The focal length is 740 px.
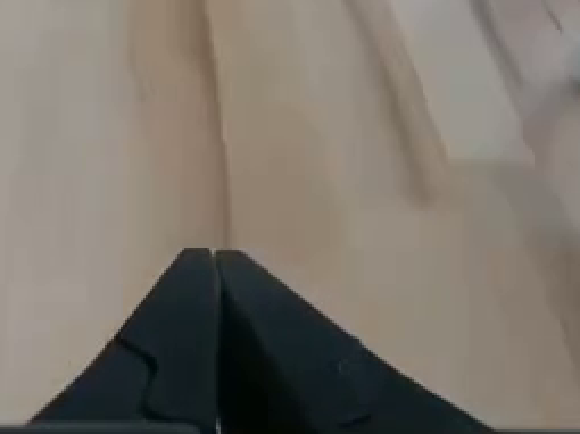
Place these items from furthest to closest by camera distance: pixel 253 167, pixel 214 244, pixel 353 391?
pixel 253 167 → pixel 214 244 → pixel 353 391

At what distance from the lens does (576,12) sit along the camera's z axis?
41.2 cm

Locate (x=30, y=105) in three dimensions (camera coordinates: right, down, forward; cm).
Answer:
(-9.7, -4.2, 26.3)

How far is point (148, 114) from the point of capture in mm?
279

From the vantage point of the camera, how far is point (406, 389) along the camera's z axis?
0.069 metres

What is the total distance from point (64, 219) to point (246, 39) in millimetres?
126

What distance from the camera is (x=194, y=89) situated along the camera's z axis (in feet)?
0.965

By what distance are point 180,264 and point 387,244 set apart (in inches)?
7.31

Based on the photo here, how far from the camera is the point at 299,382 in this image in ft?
0.225

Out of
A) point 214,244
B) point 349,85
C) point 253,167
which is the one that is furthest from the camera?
point 349,85

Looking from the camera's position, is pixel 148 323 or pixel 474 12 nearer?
pixel 148 323

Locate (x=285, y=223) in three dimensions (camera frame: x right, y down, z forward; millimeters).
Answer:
(-3, 2, 270)

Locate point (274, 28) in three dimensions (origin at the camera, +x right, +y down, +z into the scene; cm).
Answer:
(-0.8, -8.5, 33.1)

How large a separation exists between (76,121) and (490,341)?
165 millimetres

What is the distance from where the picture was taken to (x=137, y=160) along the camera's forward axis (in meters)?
0.265

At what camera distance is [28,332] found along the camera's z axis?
0.215 m

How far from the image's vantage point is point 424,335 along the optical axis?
26.1cm

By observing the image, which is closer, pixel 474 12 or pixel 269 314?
pixel 269 314

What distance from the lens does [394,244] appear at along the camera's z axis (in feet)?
0.920

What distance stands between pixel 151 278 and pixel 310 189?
0.075 meters

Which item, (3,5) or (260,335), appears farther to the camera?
(3,5)

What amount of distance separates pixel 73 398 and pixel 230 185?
0.692 ft

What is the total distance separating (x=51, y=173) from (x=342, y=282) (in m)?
0.108
